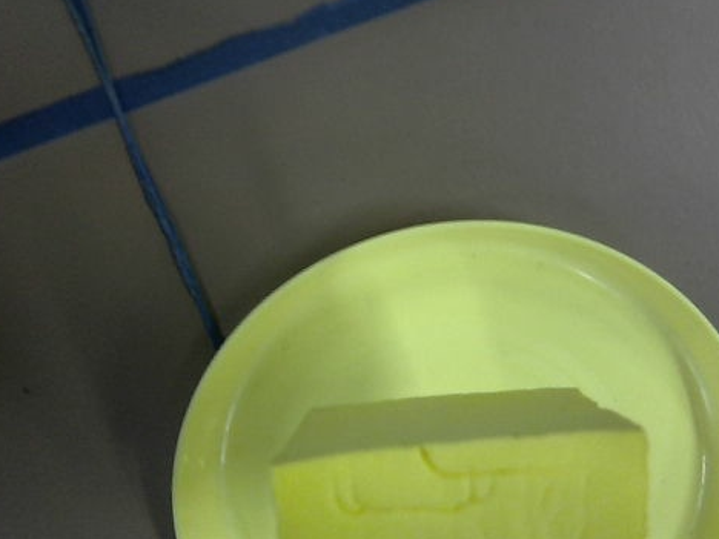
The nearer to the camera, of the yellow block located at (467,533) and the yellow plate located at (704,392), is the yellow block.
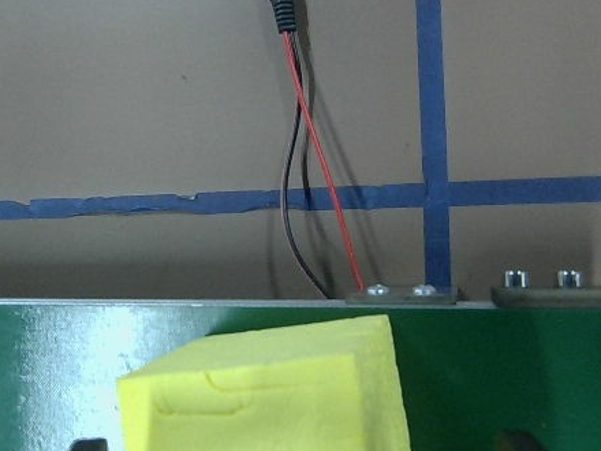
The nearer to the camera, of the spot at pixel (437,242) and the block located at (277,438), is the block located at (277,438).
